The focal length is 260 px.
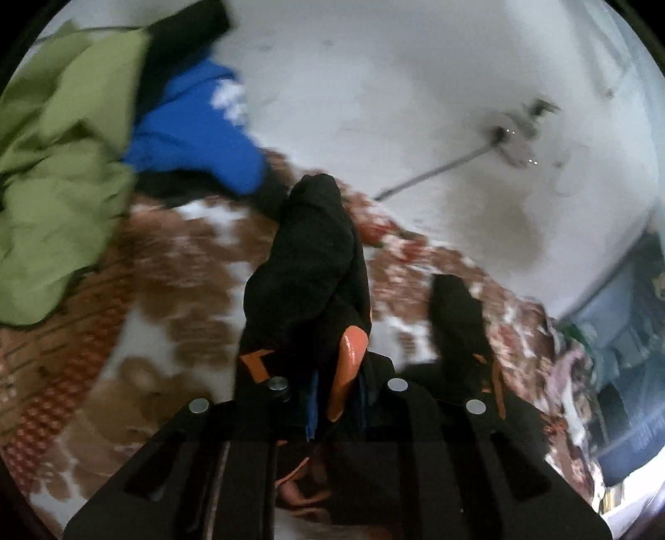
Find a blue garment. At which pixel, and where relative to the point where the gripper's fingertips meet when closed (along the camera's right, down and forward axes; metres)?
(195,137), offset (-0.201, -0.229, 0.155)

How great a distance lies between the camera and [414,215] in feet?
2.26

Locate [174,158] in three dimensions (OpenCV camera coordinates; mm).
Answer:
(-225, -160, 274)

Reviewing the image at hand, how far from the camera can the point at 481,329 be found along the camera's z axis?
2.016ft

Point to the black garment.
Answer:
[308, 258]

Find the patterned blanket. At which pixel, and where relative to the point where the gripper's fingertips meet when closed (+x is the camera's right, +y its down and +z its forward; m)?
[175, 291], offset (-0.202, -0.013, 0.142)

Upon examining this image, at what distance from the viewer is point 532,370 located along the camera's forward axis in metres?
0.78

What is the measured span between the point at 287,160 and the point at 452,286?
519mm

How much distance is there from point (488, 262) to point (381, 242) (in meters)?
0.48

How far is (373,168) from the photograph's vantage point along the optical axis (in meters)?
0.60

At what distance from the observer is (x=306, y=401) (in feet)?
0.26

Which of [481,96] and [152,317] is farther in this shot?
[481,96]

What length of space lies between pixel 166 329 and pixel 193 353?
4.3 centimetres

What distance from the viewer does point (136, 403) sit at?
0.17 metres

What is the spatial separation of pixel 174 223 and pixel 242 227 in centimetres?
12.0

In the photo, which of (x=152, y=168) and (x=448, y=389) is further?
(x=448, y=389)

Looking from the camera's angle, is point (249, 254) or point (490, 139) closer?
point (249, 254)

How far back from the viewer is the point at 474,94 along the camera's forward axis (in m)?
0.44

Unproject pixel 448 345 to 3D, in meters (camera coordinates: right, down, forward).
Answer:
(0.246, 0.159, 0.511)

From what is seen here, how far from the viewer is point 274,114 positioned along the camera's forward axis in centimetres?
50.0
